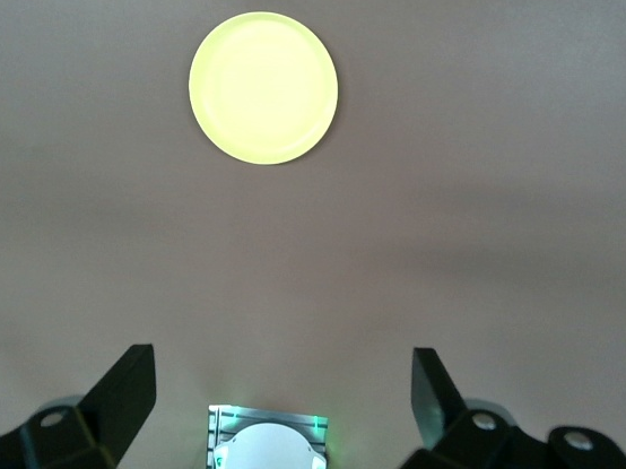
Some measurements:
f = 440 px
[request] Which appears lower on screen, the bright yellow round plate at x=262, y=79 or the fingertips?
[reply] The fingertips are lower in the photo.
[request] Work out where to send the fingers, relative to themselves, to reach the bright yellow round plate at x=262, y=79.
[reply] Head 2.1 in to the left, 6.5 in up and 16.2 in forward.
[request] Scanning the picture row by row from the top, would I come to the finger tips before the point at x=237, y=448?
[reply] Yes.
